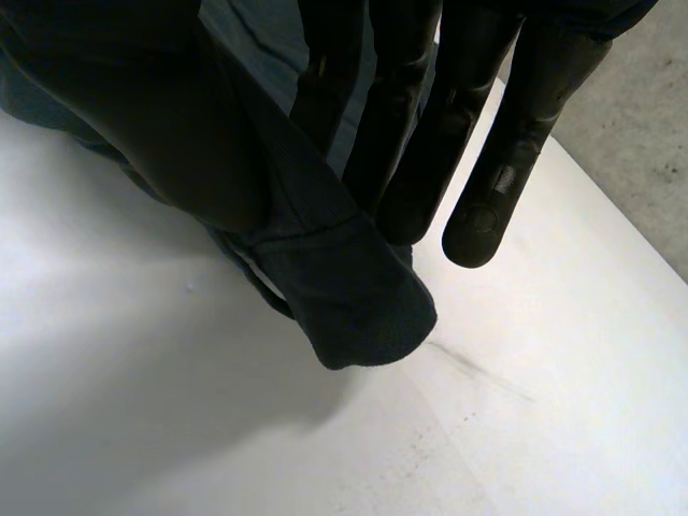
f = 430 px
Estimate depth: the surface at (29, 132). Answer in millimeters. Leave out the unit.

172

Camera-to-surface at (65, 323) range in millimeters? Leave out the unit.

139

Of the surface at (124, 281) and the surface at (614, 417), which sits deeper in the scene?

surface at (614, 417)

